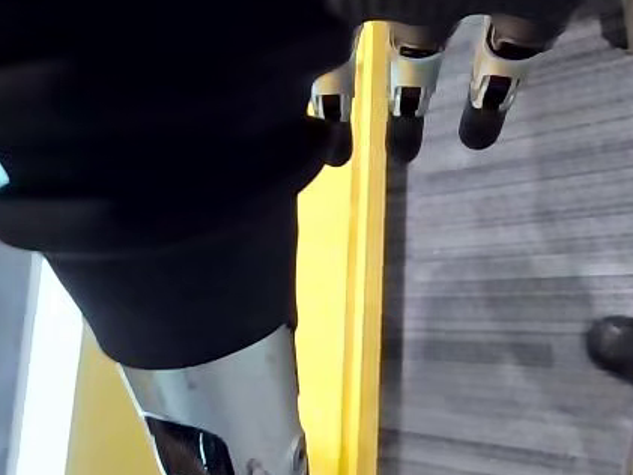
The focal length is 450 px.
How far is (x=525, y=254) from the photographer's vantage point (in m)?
0.59

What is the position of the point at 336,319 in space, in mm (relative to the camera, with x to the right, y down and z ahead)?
(21, 88, 484)

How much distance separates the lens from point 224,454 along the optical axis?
0.07 metres

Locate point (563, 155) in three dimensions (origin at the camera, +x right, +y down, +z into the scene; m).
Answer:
(0.327, -0.109, 0.598)

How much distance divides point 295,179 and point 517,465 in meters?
0.62

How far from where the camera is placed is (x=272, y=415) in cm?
7.0

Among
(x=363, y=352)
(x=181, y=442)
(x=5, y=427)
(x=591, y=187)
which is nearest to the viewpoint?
(x=181, y=442)

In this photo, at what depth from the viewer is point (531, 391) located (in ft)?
1.82

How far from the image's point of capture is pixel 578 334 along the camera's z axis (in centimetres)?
54.2

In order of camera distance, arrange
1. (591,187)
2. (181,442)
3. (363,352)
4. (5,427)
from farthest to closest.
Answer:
(5,427) > (591,187) > (363,352) > (181,442)

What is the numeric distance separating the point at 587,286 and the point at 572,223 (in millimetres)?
83

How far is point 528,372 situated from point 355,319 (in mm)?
256

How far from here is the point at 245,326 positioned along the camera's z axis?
62 millimetres

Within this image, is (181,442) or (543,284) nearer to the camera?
(181,442)

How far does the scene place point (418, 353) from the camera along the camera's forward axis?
63.6 cm

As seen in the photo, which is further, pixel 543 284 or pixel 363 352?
pixel 543 284

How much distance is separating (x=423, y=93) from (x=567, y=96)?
1.837 ft

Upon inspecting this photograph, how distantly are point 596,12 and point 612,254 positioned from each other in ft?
1.09

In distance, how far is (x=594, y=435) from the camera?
1.674 feet

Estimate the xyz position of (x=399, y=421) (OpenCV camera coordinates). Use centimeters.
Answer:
(11.7, 26.0, 62.7)

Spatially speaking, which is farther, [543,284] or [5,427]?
[5,427]

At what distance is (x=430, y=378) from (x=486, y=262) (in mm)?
178

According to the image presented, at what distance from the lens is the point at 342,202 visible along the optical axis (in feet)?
1.68
